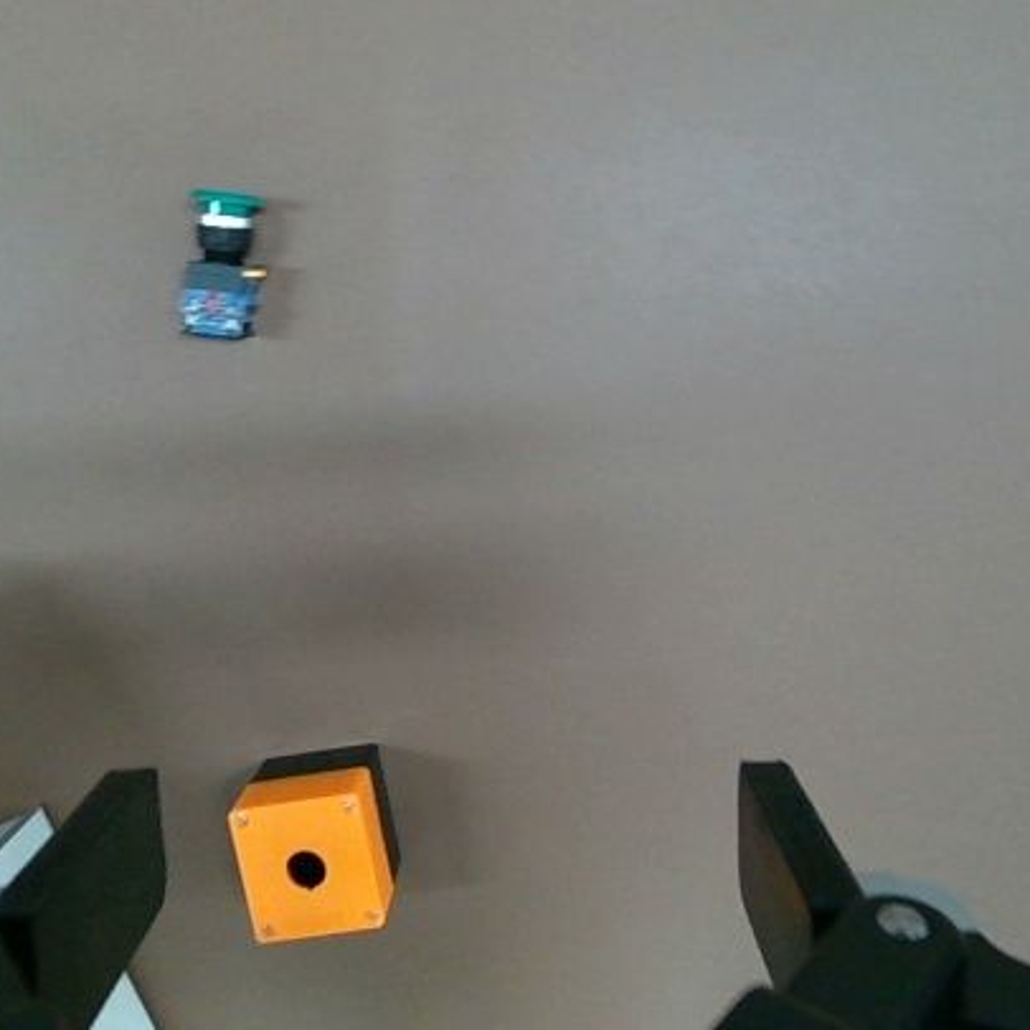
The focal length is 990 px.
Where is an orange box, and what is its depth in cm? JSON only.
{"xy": [310, 825], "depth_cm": 52.5}
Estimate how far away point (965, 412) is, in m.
0.542
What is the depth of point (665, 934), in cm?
59.1
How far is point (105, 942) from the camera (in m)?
0.129
